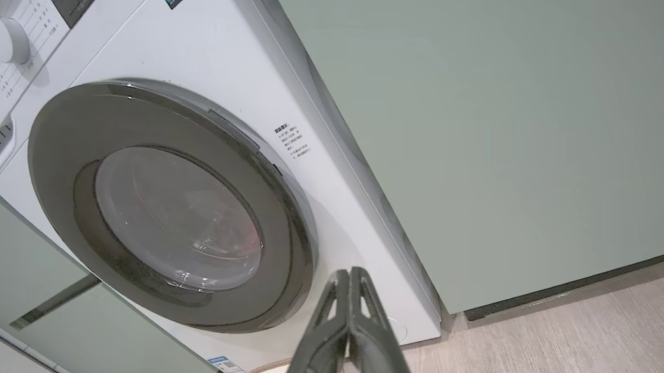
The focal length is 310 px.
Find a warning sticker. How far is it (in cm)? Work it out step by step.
Position in the image: (288, 133)
Edges: (283, 124), (302, 155)
Size in the image = sqrt((302 - 283)^2 + (155 - 124)^2) = 36 px
Physical size ≈ 4.7 cm
Distance = focal length * physical size / size in the image = 310 * 4.7 / 36 = 40.5 cm
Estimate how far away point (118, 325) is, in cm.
77.1
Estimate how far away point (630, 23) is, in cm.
31.7
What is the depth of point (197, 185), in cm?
50.0
